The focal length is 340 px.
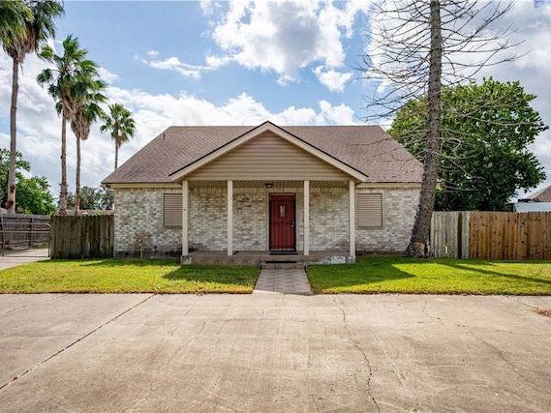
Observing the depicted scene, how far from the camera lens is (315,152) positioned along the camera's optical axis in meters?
11.5

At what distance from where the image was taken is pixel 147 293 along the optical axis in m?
7.58

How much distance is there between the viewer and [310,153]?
1161 cm

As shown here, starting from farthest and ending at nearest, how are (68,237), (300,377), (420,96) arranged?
(68,237) → (420,96) → (300,377)

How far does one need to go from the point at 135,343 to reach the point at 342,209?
1096cm

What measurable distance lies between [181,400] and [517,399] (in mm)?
3061

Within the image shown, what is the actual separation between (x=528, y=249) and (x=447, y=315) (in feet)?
32.7

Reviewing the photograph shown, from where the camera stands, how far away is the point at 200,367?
382 cm

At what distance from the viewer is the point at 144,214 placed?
14.5 metres

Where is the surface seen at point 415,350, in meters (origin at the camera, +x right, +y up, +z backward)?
(1.75, -1.80, -4.22)

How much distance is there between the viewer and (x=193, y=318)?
5.66m

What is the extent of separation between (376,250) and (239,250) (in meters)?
5.73

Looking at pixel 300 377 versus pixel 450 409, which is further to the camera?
pixel 300 377

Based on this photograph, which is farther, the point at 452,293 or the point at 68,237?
the point at 68,237

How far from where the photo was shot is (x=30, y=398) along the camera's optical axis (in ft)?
10.5

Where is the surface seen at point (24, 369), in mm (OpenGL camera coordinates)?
(-2759, -1802, -3805)

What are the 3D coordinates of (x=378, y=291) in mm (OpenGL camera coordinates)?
(2264, -1877, -7466)

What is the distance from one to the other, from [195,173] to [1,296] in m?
6.24

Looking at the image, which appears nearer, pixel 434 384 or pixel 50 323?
pixel 434 384

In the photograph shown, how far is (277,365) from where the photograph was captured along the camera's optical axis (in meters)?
3.86

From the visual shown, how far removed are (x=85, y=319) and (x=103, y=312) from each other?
396 millimetres

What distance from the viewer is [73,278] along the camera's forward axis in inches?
363

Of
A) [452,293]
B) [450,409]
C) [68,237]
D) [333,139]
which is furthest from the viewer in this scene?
[333,139]
